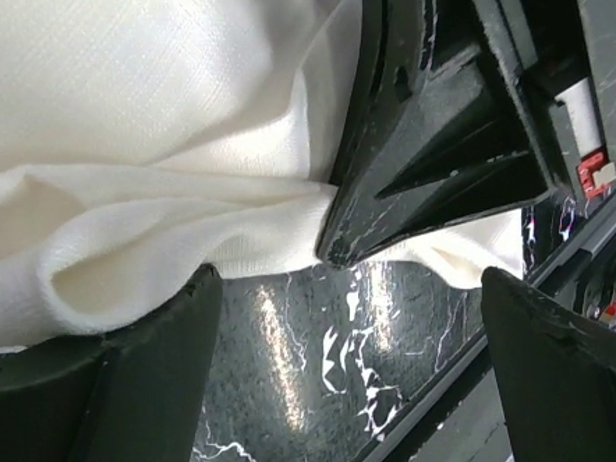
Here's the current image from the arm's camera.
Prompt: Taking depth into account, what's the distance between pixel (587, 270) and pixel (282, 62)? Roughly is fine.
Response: Somewhere around 367 mm.

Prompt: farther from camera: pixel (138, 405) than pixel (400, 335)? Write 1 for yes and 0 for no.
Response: 0

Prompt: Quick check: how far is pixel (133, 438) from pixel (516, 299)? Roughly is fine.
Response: Straight line: 81 mm.

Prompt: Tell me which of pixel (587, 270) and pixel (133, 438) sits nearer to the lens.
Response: Going with pixel (133, 438).

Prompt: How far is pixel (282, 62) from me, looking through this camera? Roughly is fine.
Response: Estimated at 158 mm.

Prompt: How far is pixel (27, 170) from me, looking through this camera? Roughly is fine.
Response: 119 mm.

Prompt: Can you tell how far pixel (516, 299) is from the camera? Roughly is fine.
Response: 118 mm from the camera.

